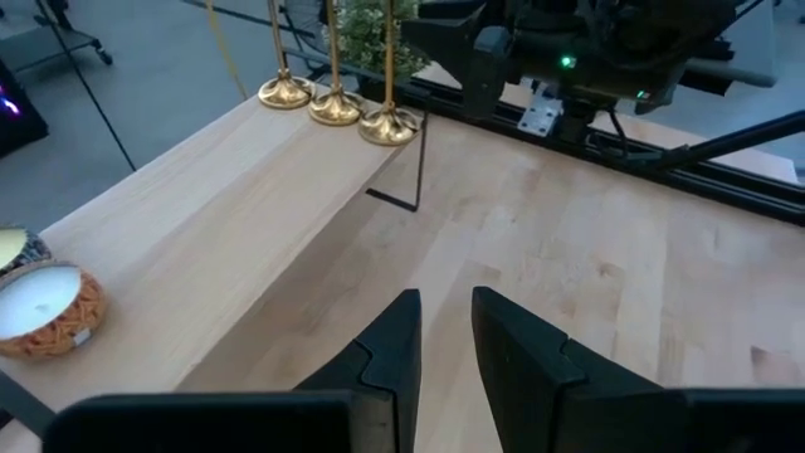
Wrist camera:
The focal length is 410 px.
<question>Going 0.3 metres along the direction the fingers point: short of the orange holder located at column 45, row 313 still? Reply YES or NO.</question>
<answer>NO.</answer>
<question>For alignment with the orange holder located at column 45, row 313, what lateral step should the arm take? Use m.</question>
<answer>0.226 metres left.</answer>
